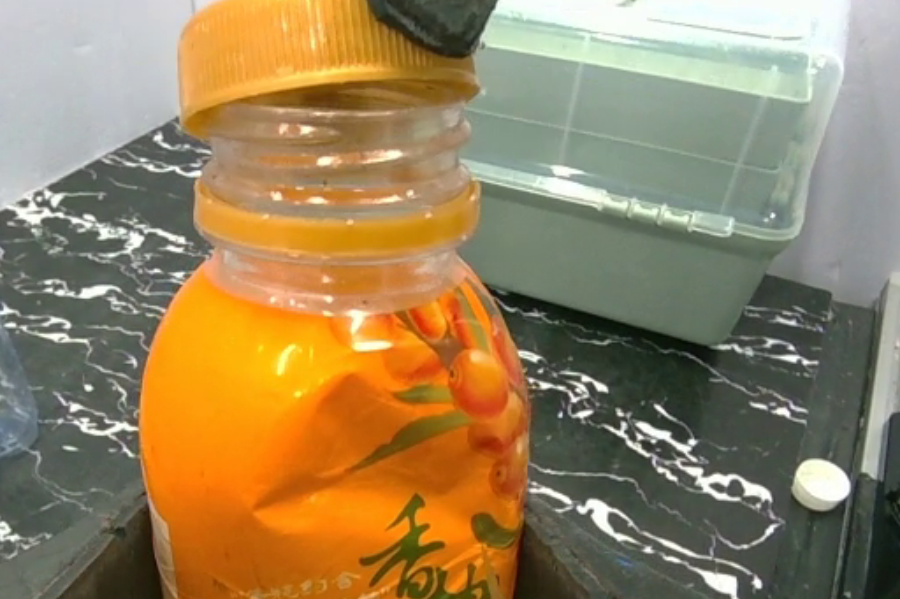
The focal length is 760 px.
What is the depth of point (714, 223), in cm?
49.1
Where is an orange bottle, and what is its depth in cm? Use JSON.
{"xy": [334, 406], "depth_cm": 9.7}
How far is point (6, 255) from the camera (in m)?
0.665
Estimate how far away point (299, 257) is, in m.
0.097
